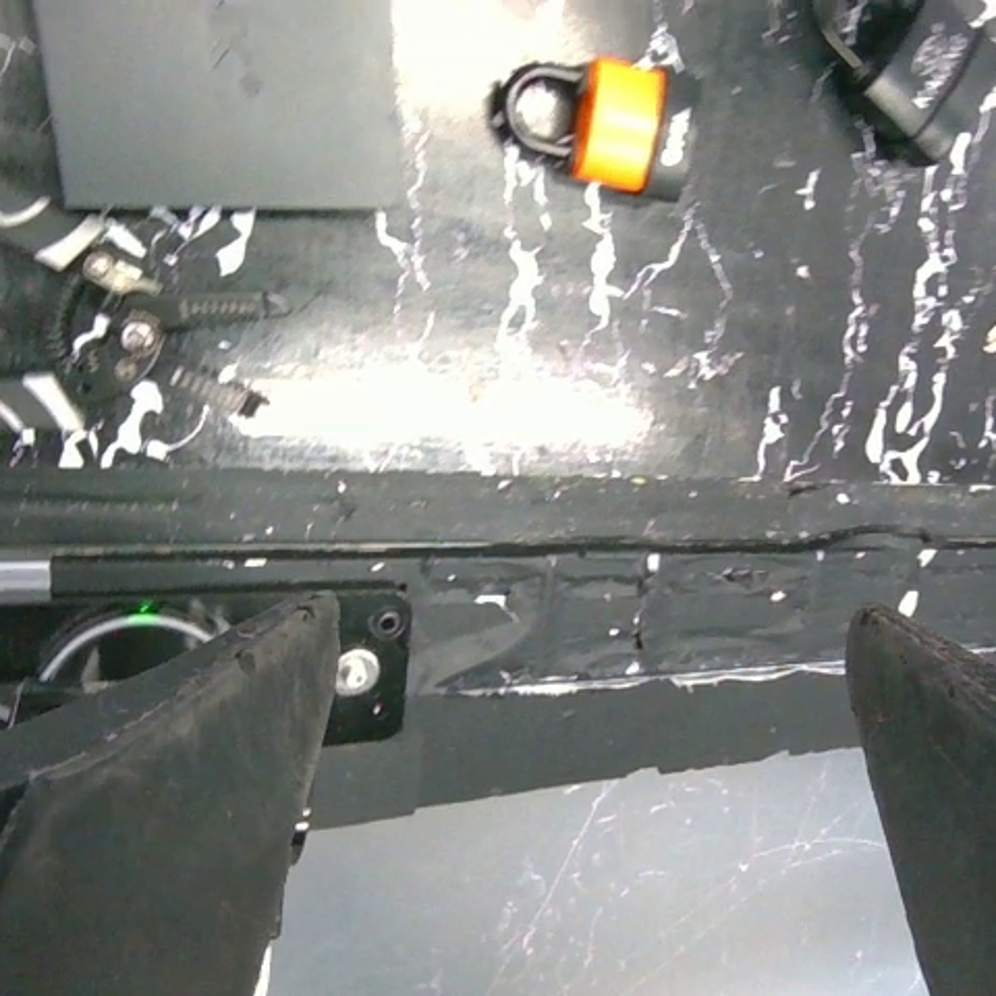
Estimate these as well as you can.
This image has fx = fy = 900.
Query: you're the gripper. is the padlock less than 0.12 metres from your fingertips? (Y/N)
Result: N
